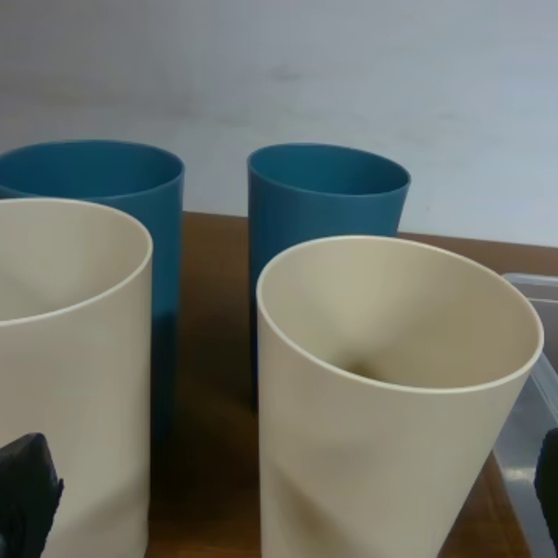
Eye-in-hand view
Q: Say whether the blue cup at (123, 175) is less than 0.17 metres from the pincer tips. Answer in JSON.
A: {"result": false}
